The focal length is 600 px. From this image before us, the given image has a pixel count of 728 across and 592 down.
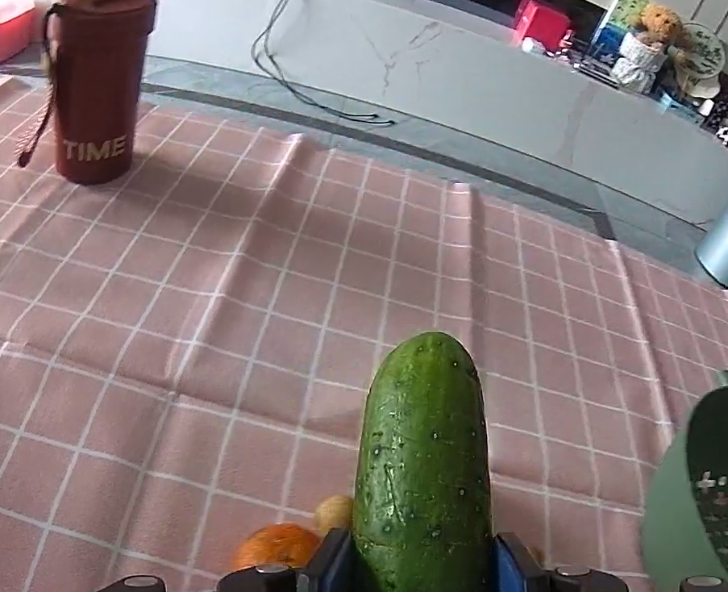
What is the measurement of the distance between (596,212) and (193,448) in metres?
1.513

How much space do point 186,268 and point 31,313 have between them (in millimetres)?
114

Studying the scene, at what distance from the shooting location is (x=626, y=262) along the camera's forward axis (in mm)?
584

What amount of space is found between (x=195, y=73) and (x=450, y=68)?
70.5cm

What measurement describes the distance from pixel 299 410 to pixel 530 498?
0.147 m

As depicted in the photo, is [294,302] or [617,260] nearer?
[294,302]

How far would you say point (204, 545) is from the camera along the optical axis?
26.7cm

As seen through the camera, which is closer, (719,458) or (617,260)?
(719,458)

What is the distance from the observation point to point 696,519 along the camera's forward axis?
24.9 centimetres

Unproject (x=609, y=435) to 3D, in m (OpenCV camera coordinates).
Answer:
(0.173, 0.095, 0.391)

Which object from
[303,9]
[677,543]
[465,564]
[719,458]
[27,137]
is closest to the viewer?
[465,564]

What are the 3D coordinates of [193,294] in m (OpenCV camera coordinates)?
(-0.113, -0.003, 0.391)

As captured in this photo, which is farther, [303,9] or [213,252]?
[303,9]

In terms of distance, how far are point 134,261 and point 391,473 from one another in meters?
0.320

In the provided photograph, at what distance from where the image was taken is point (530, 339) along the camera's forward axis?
0.447m

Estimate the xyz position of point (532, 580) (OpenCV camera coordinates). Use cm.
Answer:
(3.1, 5.2, 9.9)

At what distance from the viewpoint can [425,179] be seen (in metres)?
0.585

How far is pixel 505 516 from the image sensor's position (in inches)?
12.61

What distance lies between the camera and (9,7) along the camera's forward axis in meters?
1.416

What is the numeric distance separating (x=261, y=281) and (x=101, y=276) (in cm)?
11.2

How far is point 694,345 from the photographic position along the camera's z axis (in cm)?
51.4

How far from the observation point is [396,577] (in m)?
0.123

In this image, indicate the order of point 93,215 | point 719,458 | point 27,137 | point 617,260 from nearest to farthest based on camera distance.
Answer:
point 719,458 → point 93,215 → point 27,137 → point 617,260
